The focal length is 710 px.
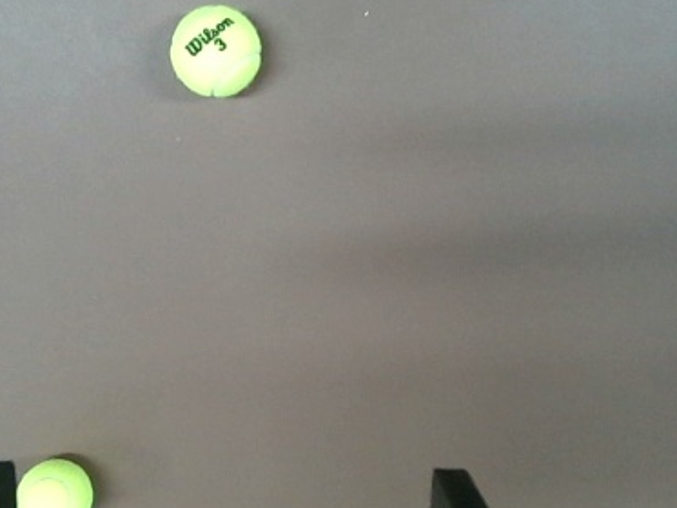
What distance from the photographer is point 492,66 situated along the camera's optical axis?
58.6 cm

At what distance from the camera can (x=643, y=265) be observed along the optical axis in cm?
64.4

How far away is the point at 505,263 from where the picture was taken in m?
0.63

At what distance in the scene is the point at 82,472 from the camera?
0.63 m

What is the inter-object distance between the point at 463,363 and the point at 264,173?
25.0 centimetres

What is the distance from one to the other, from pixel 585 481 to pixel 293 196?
1.287 feet

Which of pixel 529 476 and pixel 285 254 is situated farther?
pixel 529 476

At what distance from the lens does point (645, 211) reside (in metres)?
0.63

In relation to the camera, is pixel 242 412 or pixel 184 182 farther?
pixel 242 412

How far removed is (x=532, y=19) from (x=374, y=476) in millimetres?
429

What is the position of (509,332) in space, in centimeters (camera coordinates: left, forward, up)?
(-15.1, 64.9, -7.1)

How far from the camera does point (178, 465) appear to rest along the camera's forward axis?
2.152 feet

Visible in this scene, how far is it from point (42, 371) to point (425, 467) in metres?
0.37

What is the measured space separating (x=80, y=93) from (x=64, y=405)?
0.934ft

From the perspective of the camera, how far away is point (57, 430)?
2.086 feet

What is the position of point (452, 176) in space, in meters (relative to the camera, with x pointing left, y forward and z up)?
(-0.095, 0.607, 0.065)

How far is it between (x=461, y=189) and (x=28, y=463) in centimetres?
47.3

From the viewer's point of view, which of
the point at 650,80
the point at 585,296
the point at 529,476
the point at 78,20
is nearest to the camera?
the point at 78,20

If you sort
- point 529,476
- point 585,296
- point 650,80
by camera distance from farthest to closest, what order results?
point 529,476, point 585,296, point 650,80

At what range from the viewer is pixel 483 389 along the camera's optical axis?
0.66 metres

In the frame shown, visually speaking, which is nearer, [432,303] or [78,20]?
[78,20]

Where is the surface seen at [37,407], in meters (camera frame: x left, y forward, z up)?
(0.279, 0.628, -0.142)

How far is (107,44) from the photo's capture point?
552mm
